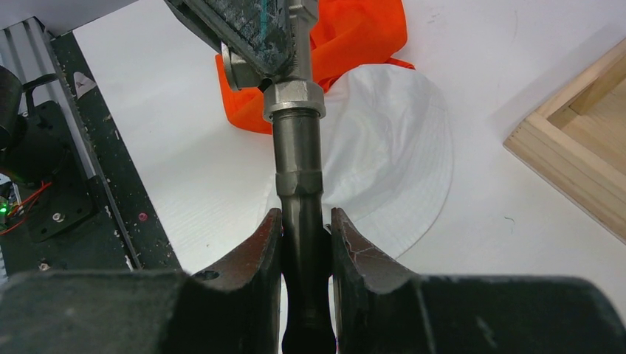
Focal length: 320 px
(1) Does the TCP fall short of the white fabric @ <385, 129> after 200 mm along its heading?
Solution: no
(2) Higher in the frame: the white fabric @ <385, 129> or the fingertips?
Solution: the white fabric @ <385, 129>
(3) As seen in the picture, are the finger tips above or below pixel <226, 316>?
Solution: above
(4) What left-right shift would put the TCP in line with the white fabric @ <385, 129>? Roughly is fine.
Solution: 7 cm right
